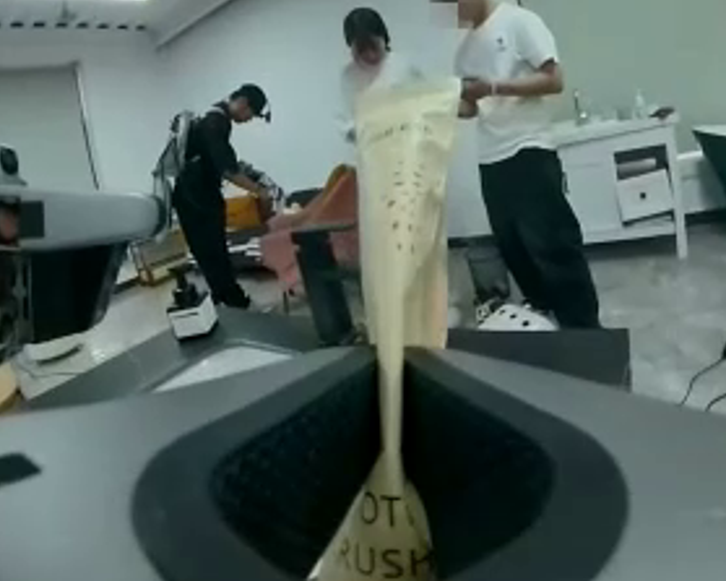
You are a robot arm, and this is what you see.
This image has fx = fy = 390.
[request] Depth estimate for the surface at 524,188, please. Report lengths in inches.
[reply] 52.7 in.
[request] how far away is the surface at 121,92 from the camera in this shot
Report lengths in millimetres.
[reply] 4144 mm.
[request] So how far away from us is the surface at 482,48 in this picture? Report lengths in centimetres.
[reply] 120.5 cm.
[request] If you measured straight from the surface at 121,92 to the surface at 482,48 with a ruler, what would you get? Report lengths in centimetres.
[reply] 490.6 cm.
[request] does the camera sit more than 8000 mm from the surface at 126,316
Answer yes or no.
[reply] No.
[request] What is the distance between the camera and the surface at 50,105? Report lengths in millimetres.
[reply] 3592 mm.
